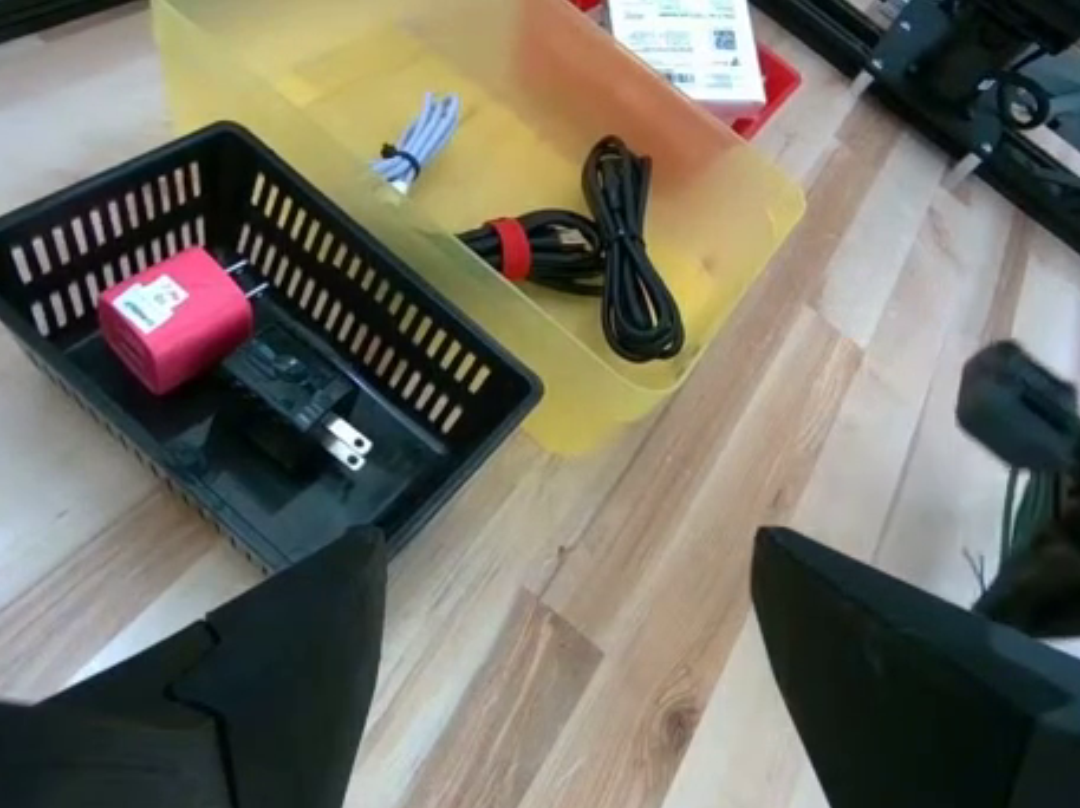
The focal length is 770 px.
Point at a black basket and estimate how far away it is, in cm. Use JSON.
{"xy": [209, 194], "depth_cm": 28.7}
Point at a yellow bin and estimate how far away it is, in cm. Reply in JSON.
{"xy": [303, 67], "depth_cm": 38.7}
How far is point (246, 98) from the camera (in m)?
0.285
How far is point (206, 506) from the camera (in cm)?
22.1
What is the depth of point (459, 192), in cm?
38.6
